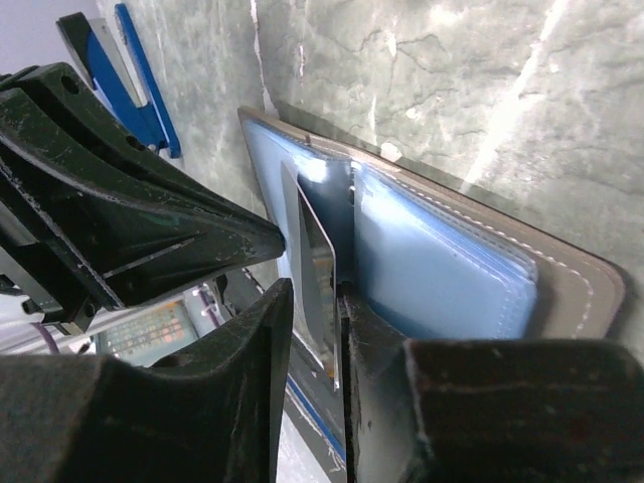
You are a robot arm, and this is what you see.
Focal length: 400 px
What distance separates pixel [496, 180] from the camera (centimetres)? 9 centimeters.
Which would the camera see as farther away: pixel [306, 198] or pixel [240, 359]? Pixel [306, 198].
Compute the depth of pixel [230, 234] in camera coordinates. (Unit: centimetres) 18 centimeters.
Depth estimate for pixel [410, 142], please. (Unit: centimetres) 11 centimeters.
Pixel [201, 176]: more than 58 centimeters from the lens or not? No.
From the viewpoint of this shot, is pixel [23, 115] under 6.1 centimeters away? No.
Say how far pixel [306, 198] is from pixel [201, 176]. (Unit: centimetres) 22 centimeters.
